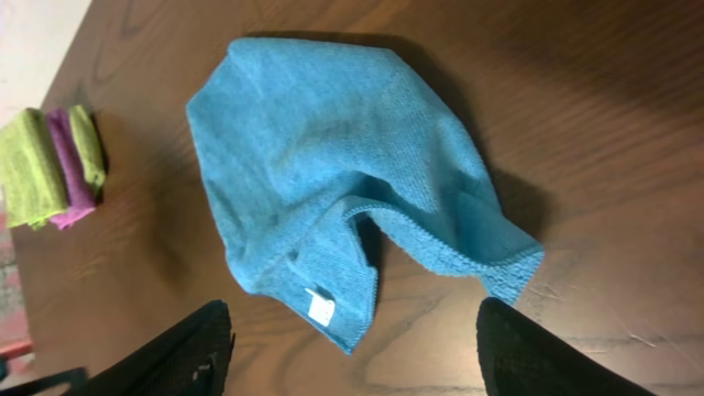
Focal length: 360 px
Q: Say how far the tool tip is from the cloth at (333, 143). Report lengths in cm. Number only.
A: 15.1
Q: which way to nudge the arm for the small white tag at (321, 311), left or right
A: left
Q: Camera distance of the small white tag at (321, 311) in cm? Number only.
A: 28.3
